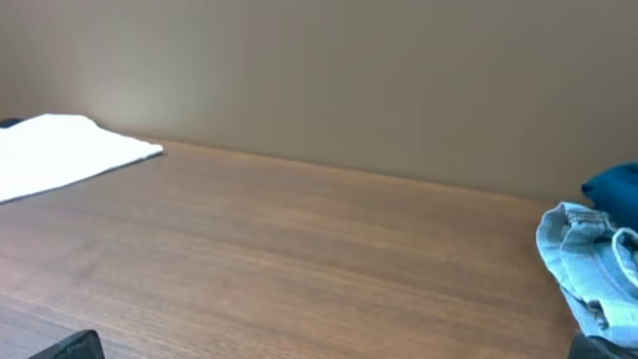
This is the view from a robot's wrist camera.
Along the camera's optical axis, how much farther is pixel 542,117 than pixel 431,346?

17.9 centimetres.

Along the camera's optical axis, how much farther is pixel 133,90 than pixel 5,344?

39.1 centimetres.

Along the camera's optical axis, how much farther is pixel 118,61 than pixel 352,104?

11.7 centimetres.

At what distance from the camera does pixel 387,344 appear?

36.6 centimetres.

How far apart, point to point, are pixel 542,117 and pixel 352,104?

23.4 centimetres.

